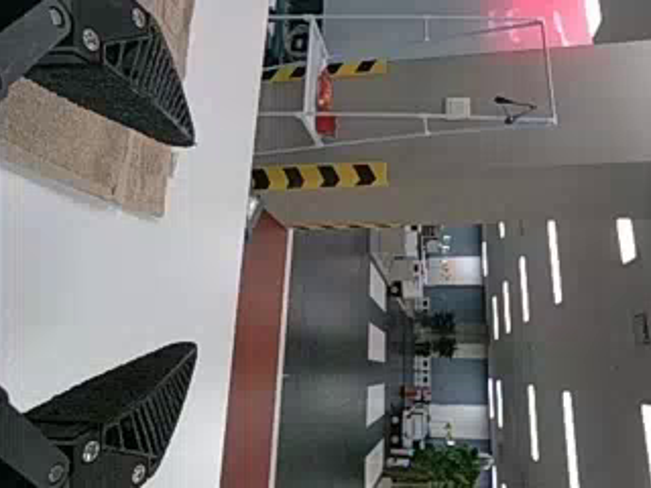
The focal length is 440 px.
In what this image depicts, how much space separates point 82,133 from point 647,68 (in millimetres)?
2531

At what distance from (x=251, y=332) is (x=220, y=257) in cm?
217.1

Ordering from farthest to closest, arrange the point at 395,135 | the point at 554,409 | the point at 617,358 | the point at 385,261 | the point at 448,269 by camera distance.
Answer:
1. the point at 448,269
2. the point at 385,261
3. the point at 554,409
4. the point at 617,358
5. the point at 395,135

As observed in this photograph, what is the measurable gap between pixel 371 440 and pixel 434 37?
235.04 inches

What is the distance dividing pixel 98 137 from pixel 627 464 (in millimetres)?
4860

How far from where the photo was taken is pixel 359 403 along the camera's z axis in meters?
5.73

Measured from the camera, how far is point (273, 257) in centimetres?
297.4

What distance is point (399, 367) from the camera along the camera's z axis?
420.59 inches

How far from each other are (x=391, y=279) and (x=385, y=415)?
2554 mm

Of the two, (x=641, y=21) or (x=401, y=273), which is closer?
(x=641, y=21)

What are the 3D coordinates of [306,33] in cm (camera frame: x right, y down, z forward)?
(-10.8, -122.1, 256.3)

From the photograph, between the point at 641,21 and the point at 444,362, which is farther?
the point at 444,362

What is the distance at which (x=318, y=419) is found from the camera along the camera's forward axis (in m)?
3.92

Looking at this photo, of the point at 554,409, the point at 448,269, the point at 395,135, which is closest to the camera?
the point at 395,135

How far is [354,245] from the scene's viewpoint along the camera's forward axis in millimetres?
5659

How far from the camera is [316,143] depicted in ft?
7.29

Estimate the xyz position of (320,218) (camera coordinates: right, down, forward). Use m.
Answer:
(-0.026, -0.164, 2.865)

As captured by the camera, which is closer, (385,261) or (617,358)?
(617,358)

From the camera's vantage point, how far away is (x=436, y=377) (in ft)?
46.96

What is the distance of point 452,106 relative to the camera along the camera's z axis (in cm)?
218.7

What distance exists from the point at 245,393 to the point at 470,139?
1832mm

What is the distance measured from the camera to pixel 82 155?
12.66 inches

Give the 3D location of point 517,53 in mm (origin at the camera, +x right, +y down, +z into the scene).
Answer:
(1002, -993, 2206)
